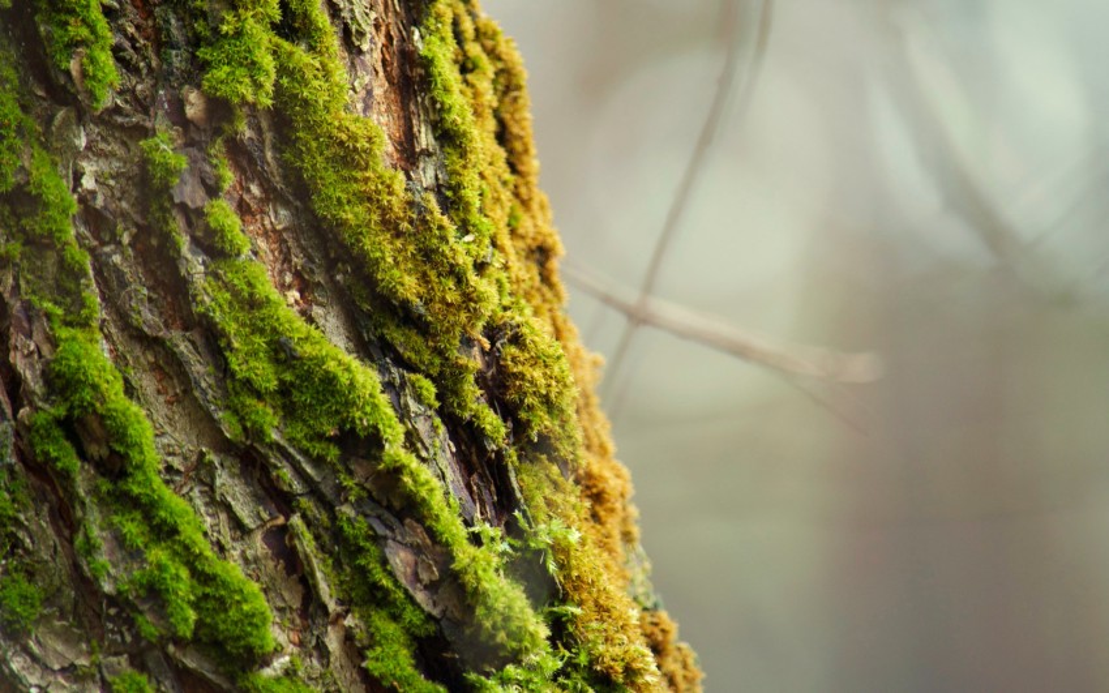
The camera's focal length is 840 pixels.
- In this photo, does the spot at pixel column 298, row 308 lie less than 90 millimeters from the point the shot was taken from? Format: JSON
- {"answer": false}
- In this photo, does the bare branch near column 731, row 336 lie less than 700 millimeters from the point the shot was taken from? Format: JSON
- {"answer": true}
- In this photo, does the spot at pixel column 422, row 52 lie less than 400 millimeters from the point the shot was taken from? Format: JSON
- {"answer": true}
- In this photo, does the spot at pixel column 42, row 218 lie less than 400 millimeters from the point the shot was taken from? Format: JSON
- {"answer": true}
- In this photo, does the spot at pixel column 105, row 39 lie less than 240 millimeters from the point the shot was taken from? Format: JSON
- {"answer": true}
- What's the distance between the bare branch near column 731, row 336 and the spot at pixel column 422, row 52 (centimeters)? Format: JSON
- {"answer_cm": 19.8}
